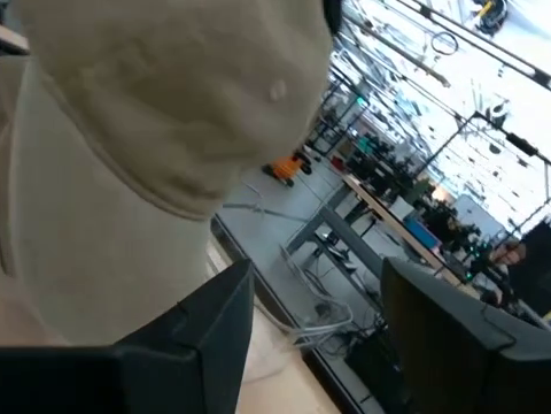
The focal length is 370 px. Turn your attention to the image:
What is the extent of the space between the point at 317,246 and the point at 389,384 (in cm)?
118.9

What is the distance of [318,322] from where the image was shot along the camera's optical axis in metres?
2.571

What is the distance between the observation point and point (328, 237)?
310.6 cm

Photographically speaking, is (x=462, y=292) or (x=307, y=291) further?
(x=307, y=291)

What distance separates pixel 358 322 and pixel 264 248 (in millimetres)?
952

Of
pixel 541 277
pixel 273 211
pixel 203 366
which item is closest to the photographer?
pixel 203 366

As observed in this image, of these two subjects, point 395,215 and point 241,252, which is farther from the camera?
point 395,215

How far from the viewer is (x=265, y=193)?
405.5cm

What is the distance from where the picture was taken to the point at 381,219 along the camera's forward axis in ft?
8.786

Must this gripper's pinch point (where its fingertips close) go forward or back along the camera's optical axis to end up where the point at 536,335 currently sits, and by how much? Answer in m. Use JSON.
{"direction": "back", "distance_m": 0.048}

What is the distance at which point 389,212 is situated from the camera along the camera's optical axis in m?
2.670

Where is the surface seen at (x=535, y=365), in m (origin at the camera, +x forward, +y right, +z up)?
(0.049, 0.036, -0.022)

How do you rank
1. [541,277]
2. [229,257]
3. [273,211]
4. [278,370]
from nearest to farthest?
[278,370] < [229,257] < [541,277] < [273,211]

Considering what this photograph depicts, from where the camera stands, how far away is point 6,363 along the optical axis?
1.35 inches

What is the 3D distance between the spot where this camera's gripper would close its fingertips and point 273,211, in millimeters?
3678

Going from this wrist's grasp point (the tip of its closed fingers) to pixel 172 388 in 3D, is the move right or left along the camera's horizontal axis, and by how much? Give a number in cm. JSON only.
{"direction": "left", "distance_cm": 2.5}

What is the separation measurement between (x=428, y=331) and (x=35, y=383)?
2.73 inches

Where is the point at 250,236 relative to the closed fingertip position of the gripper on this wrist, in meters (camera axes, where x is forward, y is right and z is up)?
(2.854, -0.209, -0.217)

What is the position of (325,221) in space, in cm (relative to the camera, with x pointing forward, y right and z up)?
(294.9, 40.2, -11.5)

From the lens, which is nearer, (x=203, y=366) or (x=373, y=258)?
(x=203, y=366)

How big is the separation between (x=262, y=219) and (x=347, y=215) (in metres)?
0.778

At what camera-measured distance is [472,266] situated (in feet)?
9.051

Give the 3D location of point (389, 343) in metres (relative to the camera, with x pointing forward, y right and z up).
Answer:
(2.299, 0.723, -0.860)

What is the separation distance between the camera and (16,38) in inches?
25.63

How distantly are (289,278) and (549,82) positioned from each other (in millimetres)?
2940

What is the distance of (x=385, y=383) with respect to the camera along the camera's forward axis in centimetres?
226.5

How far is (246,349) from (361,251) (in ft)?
9.074
